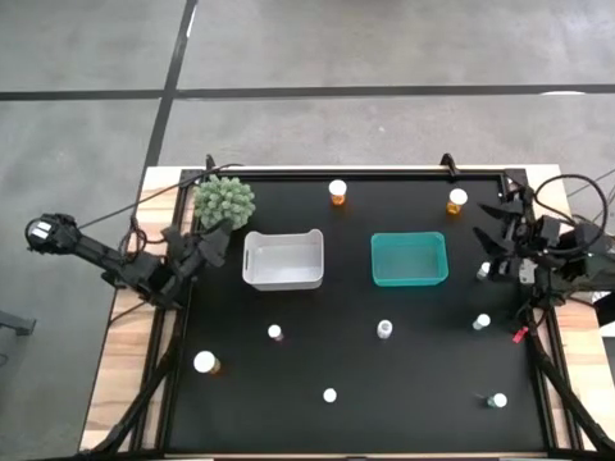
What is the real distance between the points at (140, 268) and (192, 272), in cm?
11.1
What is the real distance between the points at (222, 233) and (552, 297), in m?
0.734
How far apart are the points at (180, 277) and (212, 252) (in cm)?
10.0
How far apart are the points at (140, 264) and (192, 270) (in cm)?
10.8
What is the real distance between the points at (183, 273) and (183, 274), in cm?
0.3
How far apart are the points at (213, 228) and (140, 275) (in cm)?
19.3
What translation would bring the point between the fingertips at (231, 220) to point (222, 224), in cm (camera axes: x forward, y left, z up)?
0.8, 2.2, -0.8
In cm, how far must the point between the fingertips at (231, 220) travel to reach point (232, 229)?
3.0
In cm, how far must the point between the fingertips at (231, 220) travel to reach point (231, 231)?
3.3
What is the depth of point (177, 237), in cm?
81.2
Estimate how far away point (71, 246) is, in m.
0.820
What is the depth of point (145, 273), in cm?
74.7
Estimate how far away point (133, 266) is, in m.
0.753
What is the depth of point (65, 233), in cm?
82.2
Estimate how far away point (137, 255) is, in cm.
76.8
